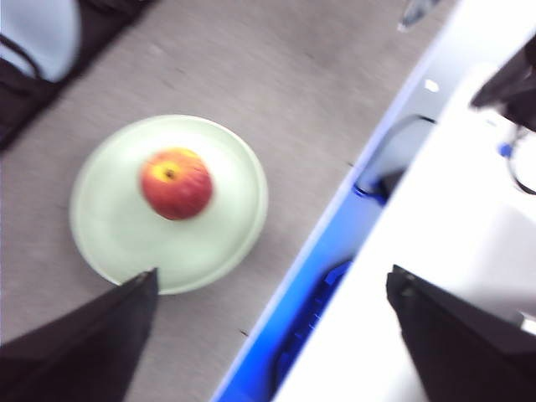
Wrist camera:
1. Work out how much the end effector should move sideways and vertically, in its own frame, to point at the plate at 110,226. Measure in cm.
Left: 17.8 centimeters and down: 9.9 centimeters
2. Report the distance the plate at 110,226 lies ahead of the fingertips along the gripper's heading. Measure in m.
Roughly 0.265 meters
